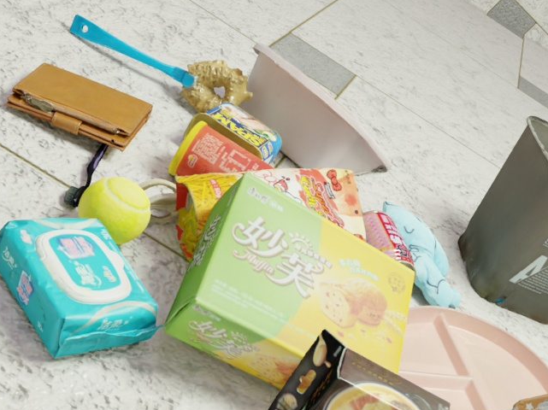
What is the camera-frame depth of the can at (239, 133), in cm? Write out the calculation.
Opposite edges: (193, 115), (281, 147)
True size across the view ≈ 11.7 cm
Size in pixels = sqrt((281 - 193)^2 + (147 - 115)^2) = 94 px
Focal length ≈ 780 px
Distance from the camera = focal length * true size / size in pixels = 780 * 11.7 / 94 = 97.1 cm
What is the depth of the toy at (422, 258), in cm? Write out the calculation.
Opposite edges: (403, 207), (446, 307)
True size across the view ≈ 14.2 cm
Size in pixels = sqrt((446 - 403)^2 + (307 - 207)^2) = 109 px
Distance from the camera = focal length * true size / size in pixels = 780 * 14.2 / 109 = 101.6 cm
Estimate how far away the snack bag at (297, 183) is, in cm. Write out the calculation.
Opposite edges: (176, 219), (359, 198)
True size across the view ≈ 19.7 cm
Size in pixels = sqrt((359 - 176)^2 + (219 - 198)^2) = 184 px
Distance from the camera = focal length * true size / size in pixels = 780 * 19.7 / 184 = 83.5 cm
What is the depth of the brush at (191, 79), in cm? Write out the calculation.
Opposite edges: (71, 33), (248, 90)
True size across the view ≈ 24.7 cm
Size in pixels = sqrt((248 - 71)^2 + (90 - 33)^2) = 186 px
Distance from the camera = focal length * true size / size in pixels = 780 * 24.7 / 186 = 103.6 cm
